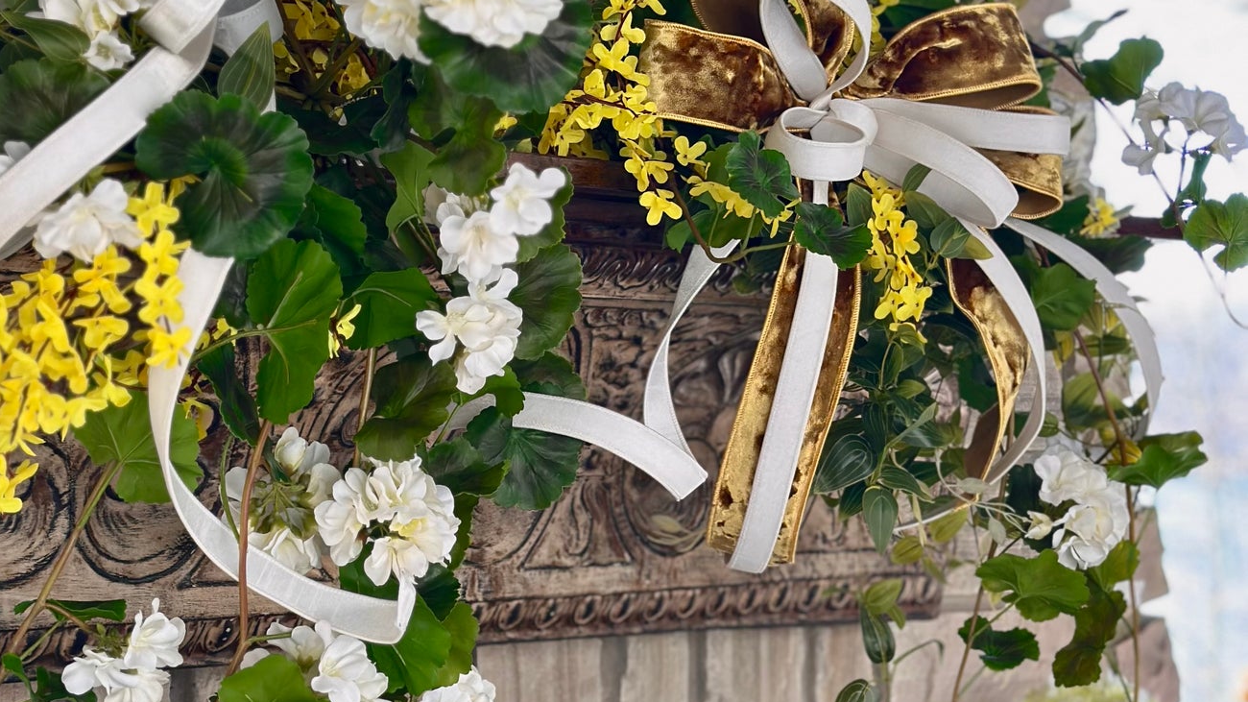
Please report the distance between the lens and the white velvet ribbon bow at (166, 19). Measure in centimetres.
93.7 centimetres.
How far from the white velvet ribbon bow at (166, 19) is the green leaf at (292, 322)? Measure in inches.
5.4 inches.
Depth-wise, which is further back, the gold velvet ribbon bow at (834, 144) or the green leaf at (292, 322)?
The gold velvet ribbon bow.
